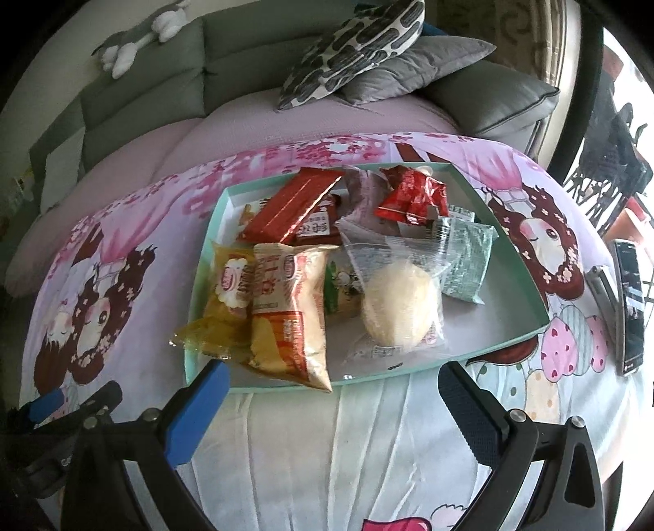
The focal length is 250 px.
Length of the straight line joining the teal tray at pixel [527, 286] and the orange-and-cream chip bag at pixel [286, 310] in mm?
Approximately 206 millimetres
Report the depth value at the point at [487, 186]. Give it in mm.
Approximately 287 millimetres
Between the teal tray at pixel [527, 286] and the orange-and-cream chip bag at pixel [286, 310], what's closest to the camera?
The orange-and-cream chip bag
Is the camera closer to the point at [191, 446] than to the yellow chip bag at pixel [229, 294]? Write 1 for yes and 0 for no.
1
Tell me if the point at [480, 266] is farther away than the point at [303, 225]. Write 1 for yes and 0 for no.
0
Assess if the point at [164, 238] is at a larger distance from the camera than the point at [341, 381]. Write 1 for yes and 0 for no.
1
